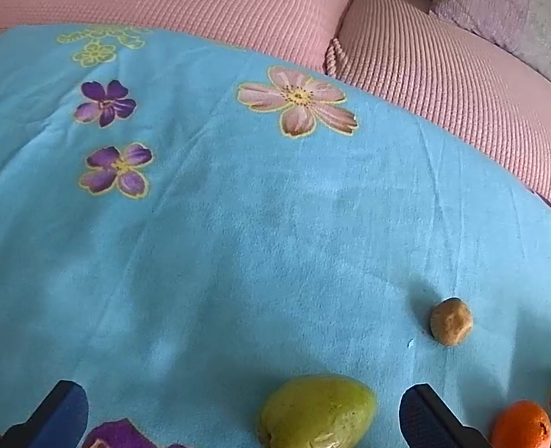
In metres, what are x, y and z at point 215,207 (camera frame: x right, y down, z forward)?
(-0.031, -0.009, 0.198)

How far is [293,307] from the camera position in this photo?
0.178 meters

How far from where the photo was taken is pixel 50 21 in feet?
1.081

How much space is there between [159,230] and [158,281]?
2.8 cm

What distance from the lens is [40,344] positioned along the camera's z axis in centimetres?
13.3

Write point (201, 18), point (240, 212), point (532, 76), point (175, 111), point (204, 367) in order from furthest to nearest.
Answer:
point (532, 76) → point (201, 18) → point (175, 111) → point (240, 212) → point (204, 367)

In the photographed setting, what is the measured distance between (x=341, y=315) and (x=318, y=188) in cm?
7.9

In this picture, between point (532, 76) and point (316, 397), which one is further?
point (532, 76)

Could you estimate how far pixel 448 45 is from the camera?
465 mm

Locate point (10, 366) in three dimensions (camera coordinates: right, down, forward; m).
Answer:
(-0.112, 0.057, 0.123)

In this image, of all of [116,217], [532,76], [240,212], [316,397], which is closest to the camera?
[316,397]

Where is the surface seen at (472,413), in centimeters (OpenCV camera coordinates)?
(11.1, 9.9, 16.8)

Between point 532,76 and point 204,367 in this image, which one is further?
point 532,76

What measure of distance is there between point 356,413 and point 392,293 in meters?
0.081

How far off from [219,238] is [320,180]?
0.076 metres

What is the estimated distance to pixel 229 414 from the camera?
0.141m

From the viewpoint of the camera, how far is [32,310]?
14.0cm

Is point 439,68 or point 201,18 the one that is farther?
point 439,68

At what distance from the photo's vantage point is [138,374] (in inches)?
5.52

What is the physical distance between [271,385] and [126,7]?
1.307ft

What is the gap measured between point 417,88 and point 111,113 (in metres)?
0.306

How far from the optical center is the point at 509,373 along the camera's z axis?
0.188 meters

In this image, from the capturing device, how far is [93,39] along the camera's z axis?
0.263 metres
